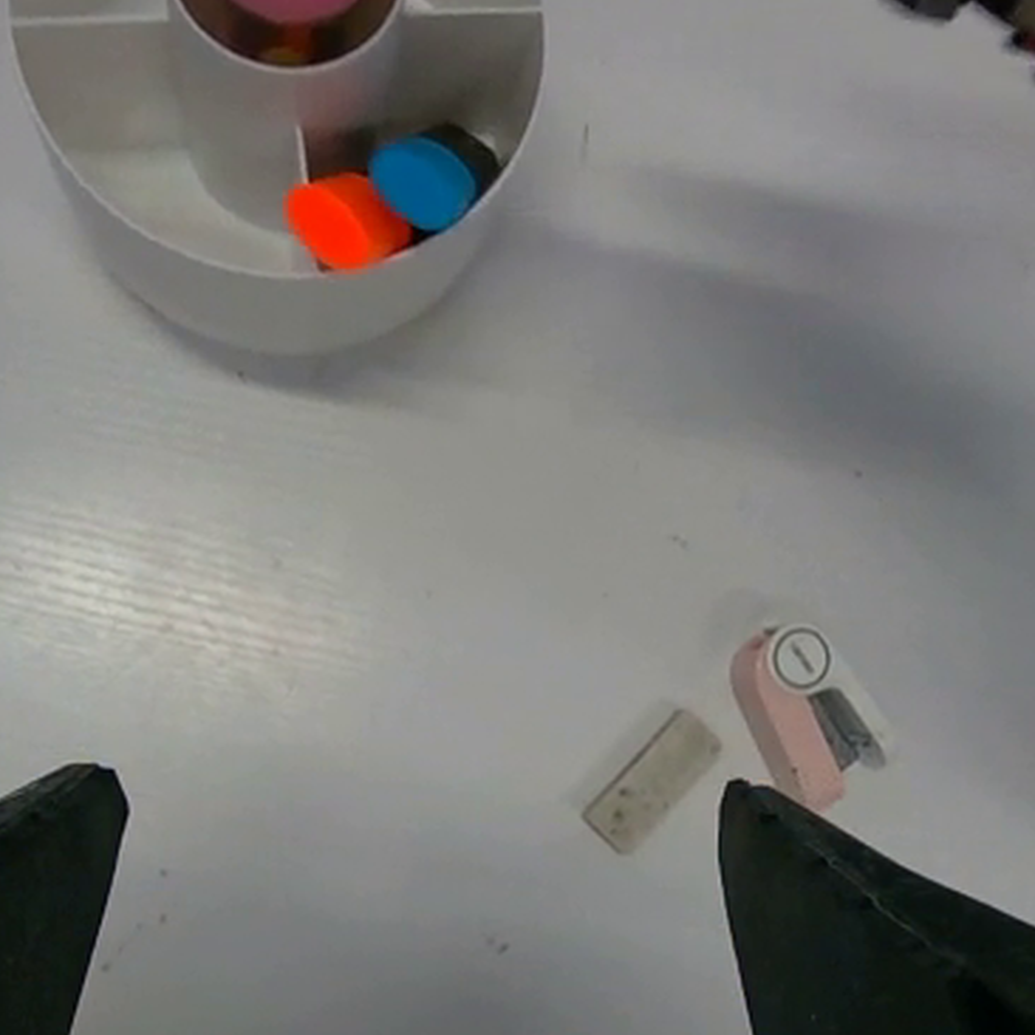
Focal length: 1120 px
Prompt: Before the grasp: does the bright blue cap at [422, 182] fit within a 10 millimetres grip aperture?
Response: No.

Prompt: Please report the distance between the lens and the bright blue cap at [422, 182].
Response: Approx. 29.3 centimetres.

